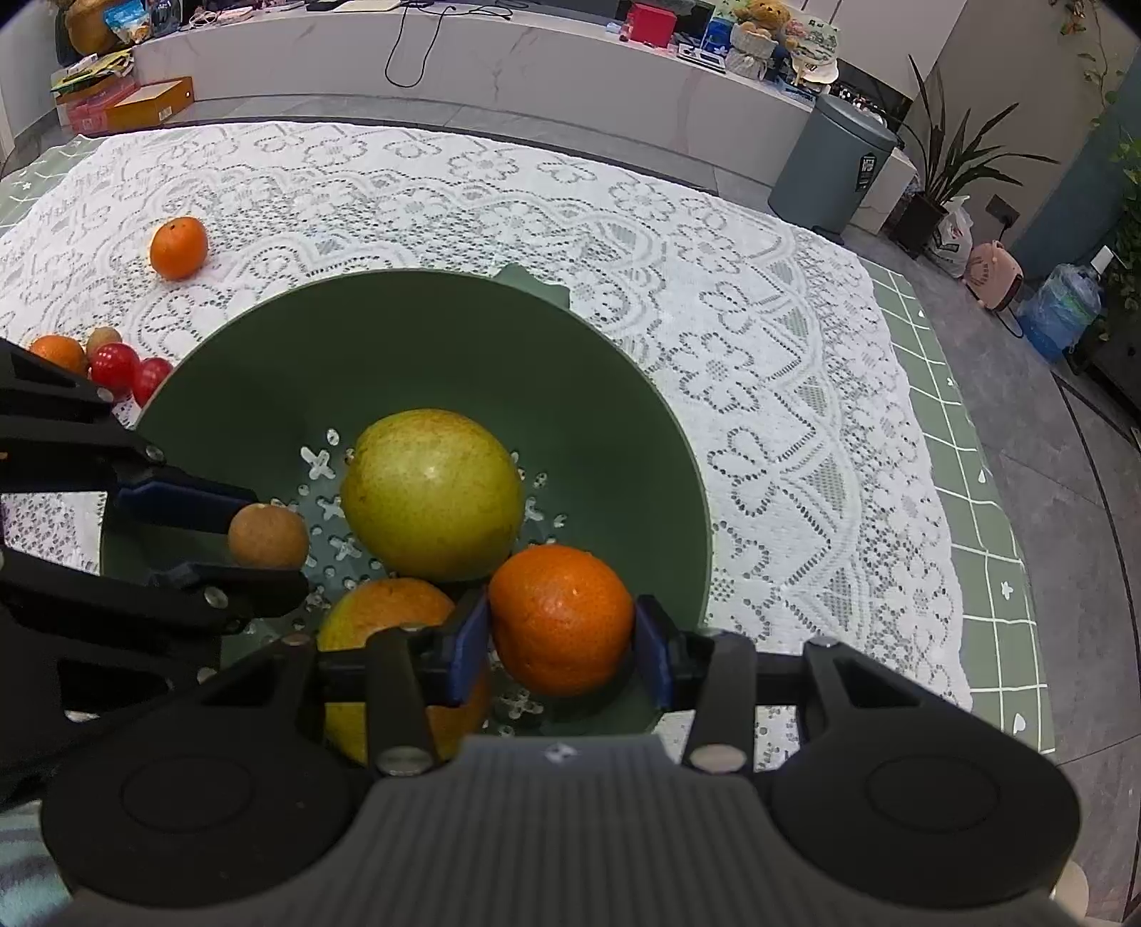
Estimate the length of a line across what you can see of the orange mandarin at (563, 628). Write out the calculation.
Real span ≈ 4.2 cm
Endpoints: (555, 543), (570, 696)
Span in pixels = sqrt((570 - 555)^2 + (696 - 543)^2) = 154 px
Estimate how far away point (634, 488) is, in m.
0.193
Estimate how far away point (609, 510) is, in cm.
20.5
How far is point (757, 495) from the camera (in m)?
0.272
